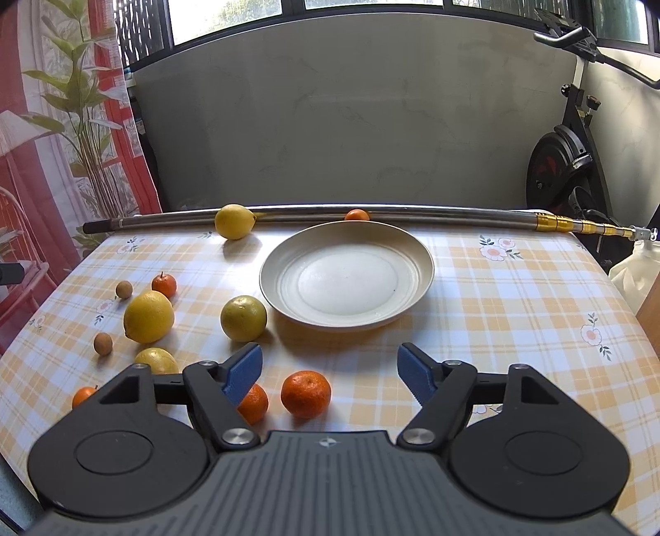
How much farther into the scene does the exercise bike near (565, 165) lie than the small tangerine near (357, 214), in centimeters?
38.3
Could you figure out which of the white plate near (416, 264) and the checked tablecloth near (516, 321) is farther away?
white plate
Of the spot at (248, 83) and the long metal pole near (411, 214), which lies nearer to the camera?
long metal pole near (411, 214)
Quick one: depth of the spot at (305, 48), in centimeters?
108.3
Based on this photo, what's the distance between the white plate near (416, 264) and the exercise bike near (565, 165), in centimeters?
96.2
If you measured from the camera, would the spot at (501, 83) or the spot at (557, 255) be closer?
spot at (557, 255)
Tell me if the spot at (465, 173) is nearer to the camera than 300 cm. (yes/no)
yes
